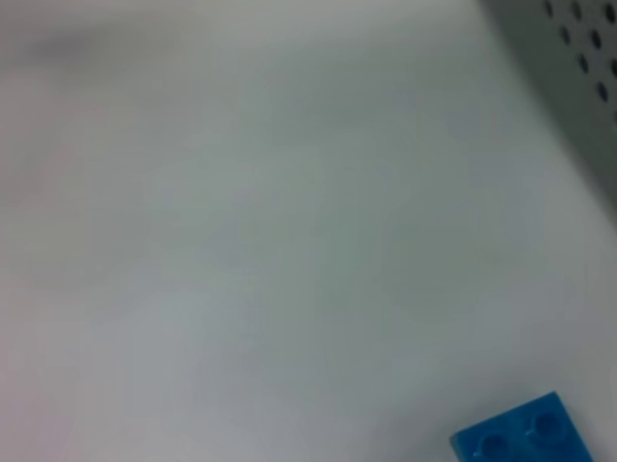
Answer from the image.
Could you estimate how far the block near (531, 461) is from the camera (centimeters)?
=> 19.4
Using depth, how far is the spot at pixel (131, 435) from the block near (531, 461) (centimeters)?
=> 11.2
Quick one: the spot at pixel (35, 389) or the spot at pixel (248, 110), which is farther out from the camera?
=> spot at pixel (248, 110)
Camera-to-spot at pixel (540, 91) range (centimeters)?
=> 22.5
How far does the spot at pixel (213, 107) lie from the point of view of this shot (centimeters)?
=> 25.2
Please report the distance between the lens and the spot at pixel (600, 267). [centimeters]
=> 22.6
